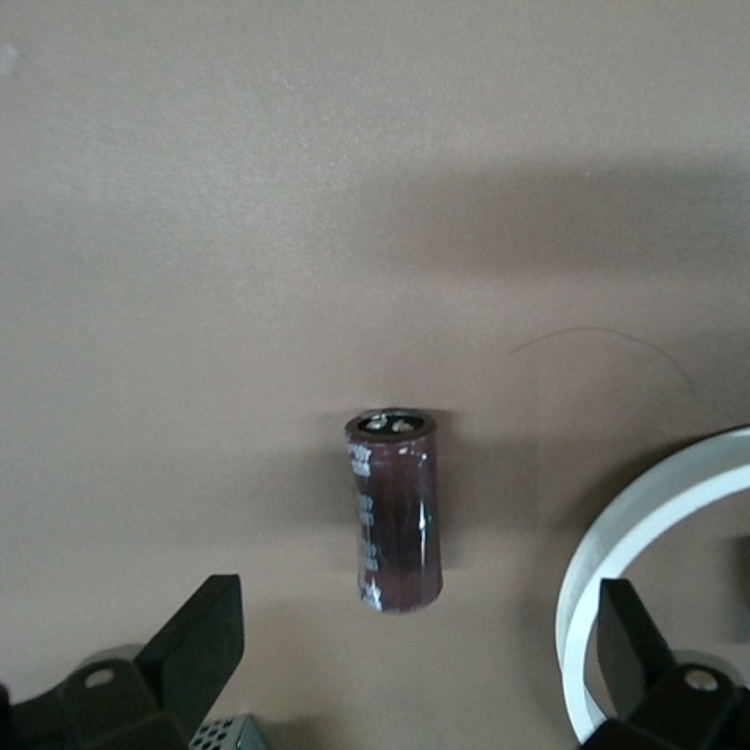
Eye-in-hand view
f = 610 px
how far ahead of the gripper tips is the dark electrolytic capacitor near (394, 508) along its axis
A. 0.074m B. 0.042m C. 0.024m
C
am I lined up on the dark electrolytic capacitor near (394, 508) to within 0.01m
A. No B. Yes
A
